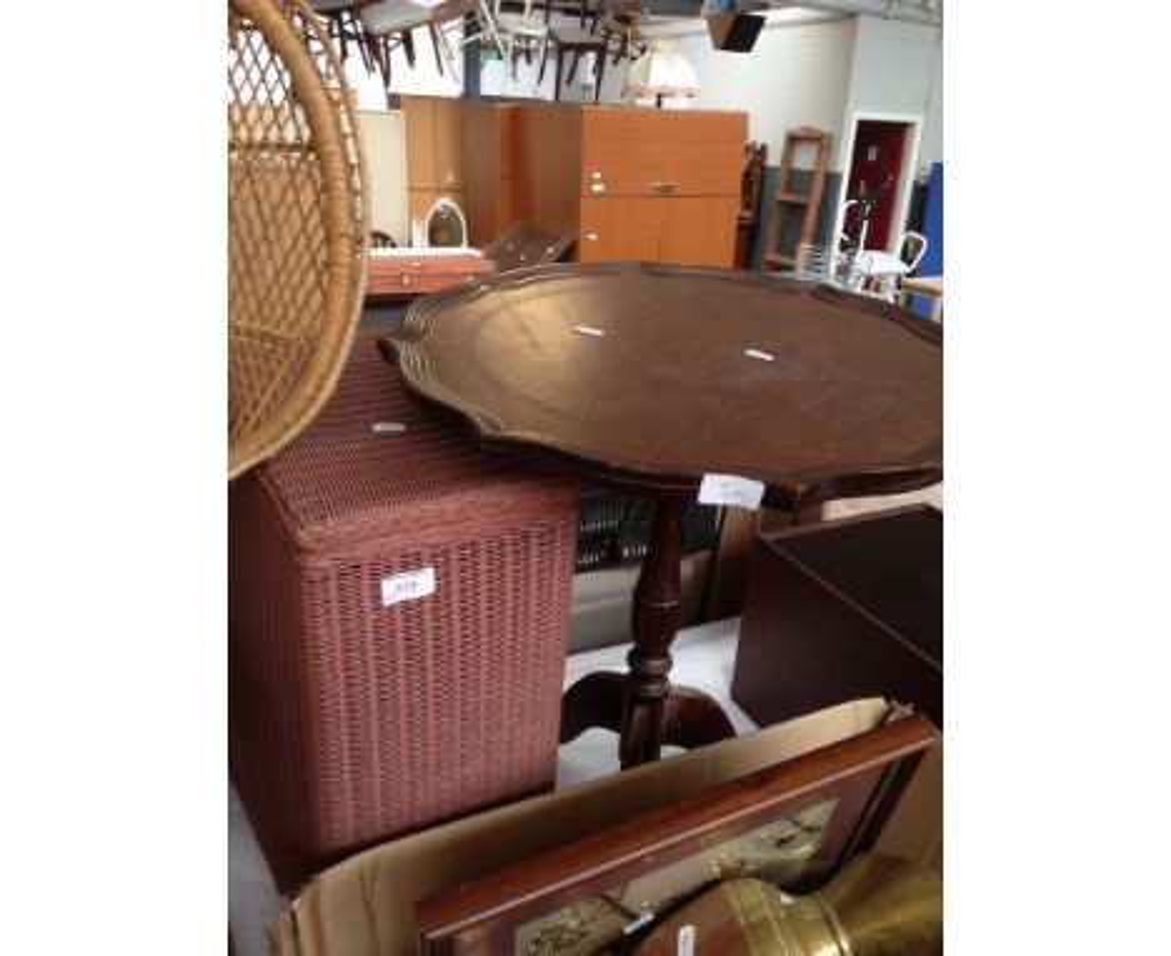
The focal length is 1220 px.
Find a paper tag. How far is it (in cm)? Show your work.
Pixel: (731, 491)
Opposite edges: (701, 489), (761, 494)
Span in the image = √((761 − 701)² + (494 − 489)²) = 60 px
Real span ≈ 5.0 cm
Depth = focal length × real span / span in the image = 1220 × 5.0 / 60 = 101.7 cm
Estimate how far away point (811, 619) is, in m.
1.520
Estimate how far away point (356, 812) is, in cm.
120.7
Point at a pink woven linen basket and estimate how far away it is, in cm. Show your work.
Pixel: (379, 656)
Opposite edges: (359, 847), (374, 331)
Span in the image = √((374 − 359)² + (847 − 331)²) = 516 px
Real span ≈ 49.9 cm
Depth = focal length × real span / span in the image = 1220 × 49.9 / 516 = 118.0 cm
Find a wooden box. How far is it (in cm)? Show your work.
Pixel: (844, 616)
Opposite edges: (731, 694), (942, 546)
Span in the image = √((942 − 731)² + (694 − 546)²) = 258 px
Real span ≈ 32.6 cm
Depth = focal length × real span / span in the image = 1220 × 32.6 / 258 = 154.2 cm
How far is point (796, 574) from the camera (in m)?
1.534
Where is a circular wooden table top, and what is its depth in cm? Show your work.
Pixel: (684, 379)
Opposite edges: (384, 344), (939, 409)
Span in the image = √((939 − 384)² + (409 − 344)²) = 559 px
Real span ≈ 57.4 cm
Depth = focal length × real span / span in the image = 1220 × 57.4 / 559 = 125.3 cm
